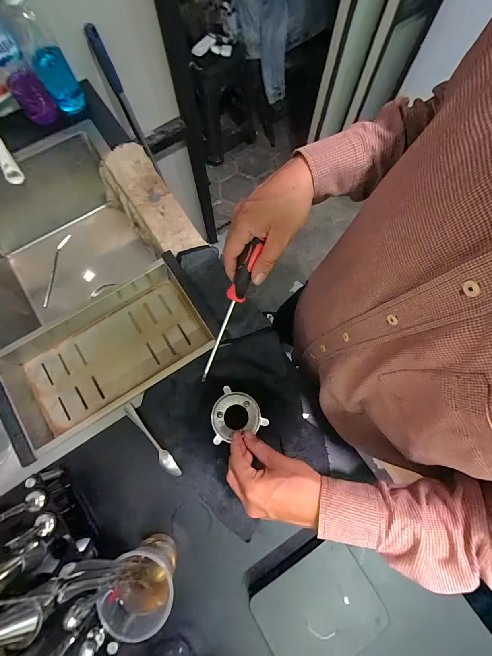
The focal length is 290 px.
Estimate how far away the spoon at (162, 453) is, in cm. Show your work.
Opposite edges: (127, 403), (177, 477)
Real size parallel to the image plane ≈ 14.5 cm
Size in pixels = √((177 - 127)² + (477 - 403)²) = 89 px
Depth = focal length · real size / size in pixels = 290 · 14.5 / 89 = 47.2 cm
